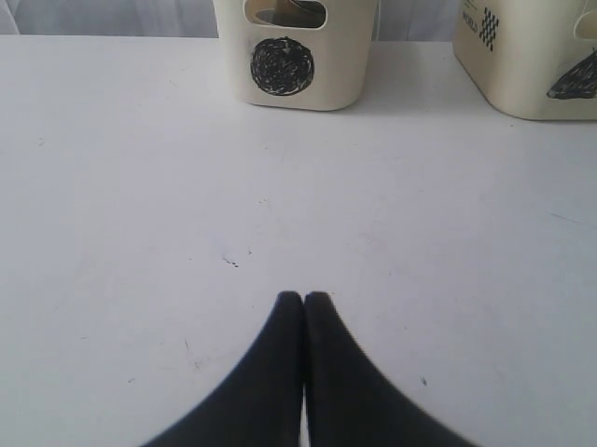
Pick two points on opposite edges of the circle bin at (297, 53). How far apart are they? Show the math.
Real span ≈ 14.7 cm
Edges: (226, 55), (367, 55)
Apparent span = 367 − 226 = 141 px
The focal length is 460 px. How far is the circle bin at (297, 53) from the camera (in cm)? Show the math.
Depth = focal length × real span ÷ apparent span = 460 × 14.7 ÷ 141 = 48.0 cm
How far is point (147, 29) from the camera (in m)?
0.736
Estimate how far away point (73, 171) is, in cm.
41.4
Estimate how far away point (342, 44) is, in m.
0.449
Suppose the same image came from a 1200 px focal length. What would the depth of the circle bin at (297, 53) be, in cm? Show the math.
Depth = focal length × real span ÷ apparent span = 1200 × 14.7 ÷ 141 = 125.1 cm
